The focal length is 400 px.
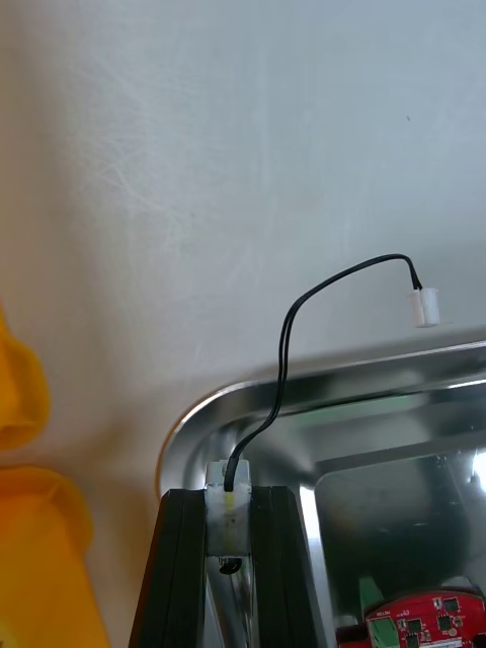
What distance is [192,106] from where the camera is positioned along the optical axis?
0.142m

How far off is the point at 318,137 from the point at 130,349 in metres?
0.109

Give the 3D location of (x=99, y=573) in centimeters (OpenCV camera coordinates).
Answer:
(-6.2, 12.1, 18.3)

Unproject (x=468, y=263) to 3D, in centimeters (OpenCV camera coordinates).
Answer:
(9.2, -2.0, 15.4)

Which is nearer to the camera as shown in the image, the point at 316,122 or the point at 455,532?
the point at 316,122

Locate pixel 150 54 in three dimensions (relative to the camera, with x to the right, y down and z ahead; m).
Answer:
(-0.029, -0.092, 0.139)

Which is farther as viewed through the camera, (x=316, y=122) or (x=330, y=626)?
(x=330, y=626)

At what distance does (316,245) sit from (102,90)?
96 mm

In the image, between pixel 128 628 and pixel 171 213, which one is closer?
pixel 171 213

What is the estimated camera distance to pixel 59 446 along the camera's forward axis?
0.170 m

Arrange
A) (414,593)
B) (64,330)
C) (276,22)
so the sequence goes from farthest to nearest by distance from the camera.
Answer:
(414,593) > (64,330) > (276,22)

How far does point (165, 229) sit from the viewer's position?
0.151 meters

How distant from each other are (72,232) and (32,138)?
3.6 centimetres

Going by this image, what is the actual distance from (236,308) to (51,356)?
3.07 inches

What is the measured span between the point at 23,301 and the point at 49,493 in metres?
0.079

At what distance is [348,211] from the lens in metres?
0.150

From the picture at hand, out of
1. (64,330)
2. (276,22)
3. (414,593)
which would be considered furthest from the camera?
(414,593)

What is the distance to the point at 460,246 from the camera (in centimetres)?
15.3

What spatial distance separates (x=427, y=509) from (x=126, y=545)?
5.37 inches

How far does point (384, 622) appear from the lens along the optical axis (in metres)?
0.179

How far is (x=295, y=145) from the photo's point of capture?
0.145 meters

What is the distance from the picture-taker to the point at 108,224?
5.94 inches

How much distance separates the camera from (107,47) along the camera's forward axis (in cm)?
13.8
